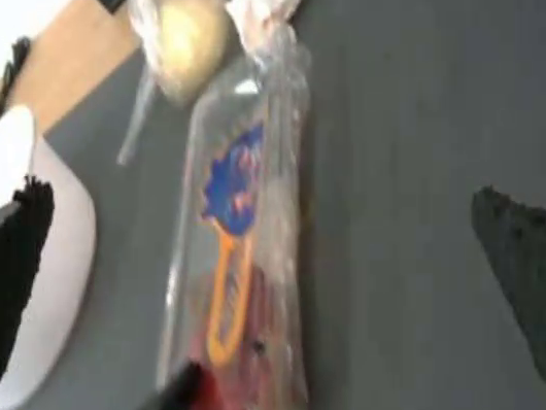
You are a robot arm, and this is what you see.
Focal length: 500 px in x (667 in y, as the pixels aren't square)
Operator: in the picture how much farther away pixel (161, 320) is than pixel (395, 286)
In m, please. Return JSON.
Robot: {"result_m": 0.097}
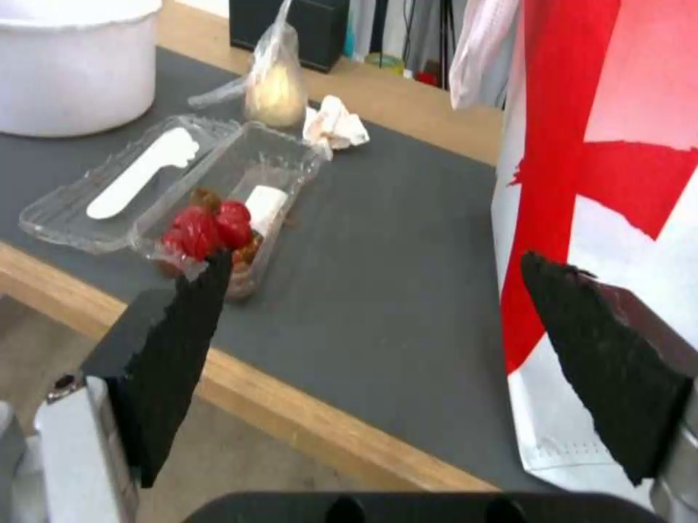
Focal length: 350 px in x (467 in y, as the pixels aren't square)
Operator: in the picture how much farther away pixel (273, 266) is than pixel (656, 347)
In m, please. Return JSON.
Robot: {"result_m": 0.235}
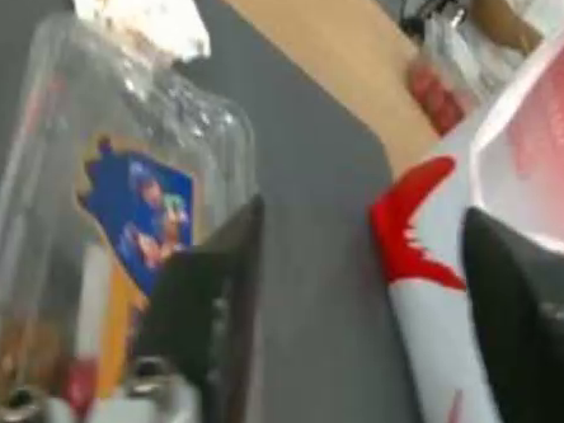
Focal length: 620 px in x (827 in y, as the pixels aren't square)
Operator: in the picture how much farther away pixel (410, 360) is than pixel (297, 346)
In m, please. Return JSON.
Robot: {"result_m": 0.069}
